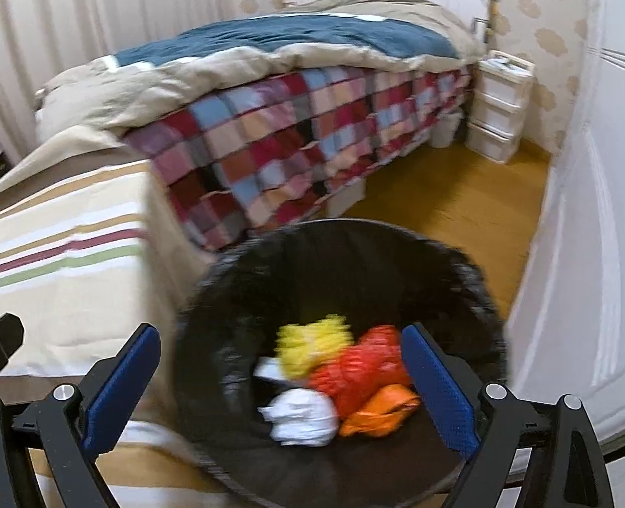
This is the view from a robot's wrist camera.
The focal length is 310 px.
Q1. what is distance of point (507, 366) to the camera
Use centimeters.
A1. 19.3 cm

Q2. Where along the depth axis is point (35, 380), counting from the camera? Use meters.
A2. 0.119 m

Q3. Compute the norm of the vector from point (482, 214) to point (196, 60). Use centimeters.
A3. 118.9 cm

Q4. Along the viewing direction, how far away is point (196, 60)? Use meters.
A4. 0.420 m

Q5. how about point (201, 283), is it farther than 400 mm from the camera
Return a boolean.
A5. false

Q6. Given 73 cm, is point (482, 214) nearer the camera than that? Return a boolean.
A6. false

